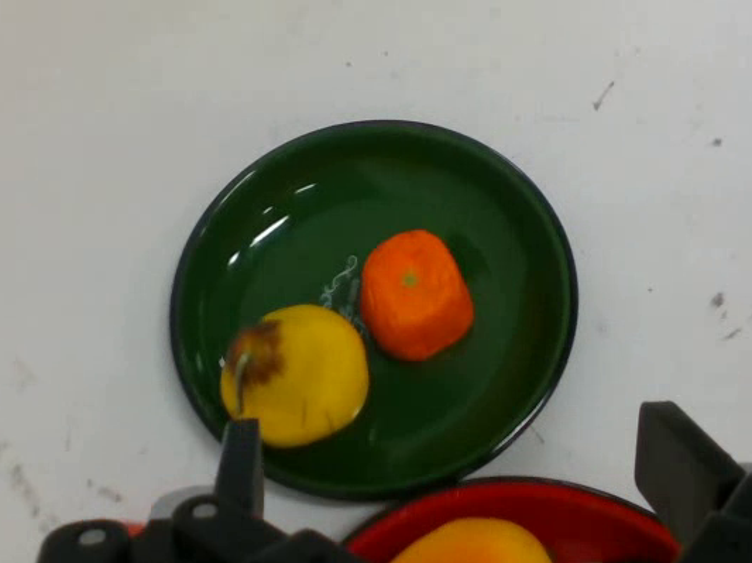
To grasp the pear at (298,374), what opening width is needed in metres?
About 0.078 m.
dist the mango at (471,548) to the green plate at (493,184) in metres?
About 0.216 m.
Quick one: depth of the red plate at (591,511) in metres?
About 0.399 m.
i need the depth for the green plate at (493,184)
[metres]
About 0.495 m.
